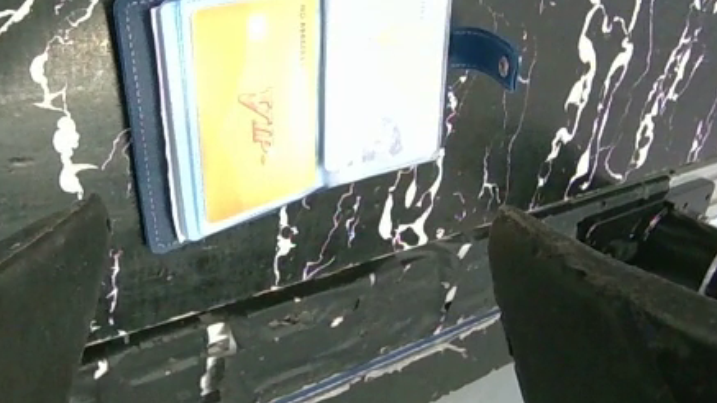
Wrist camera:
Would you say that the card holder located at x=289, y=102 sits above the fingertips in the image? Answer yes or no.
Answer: Yes
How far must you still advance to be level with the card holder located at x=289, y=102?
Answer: Roughly 3.7 inches
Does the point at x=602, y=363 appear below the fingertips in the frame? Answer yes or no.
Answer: Yes
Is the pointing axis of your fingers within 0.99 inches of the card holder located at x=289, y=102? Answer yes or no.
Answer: No
